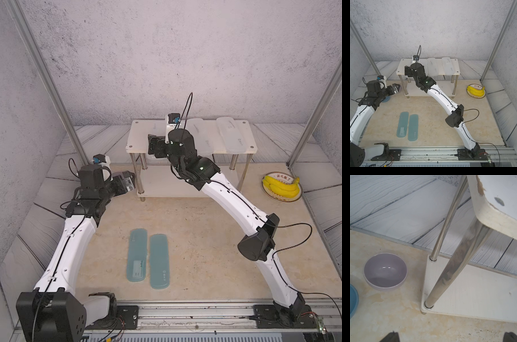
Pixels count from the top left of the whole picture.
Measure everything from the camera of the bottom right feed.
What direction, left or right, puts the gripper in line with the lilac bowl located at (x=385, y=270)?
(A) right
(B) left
B
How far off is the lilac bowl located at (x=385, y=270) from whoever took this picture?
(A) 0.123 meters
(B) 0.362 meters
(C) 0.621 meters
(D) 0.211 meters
B
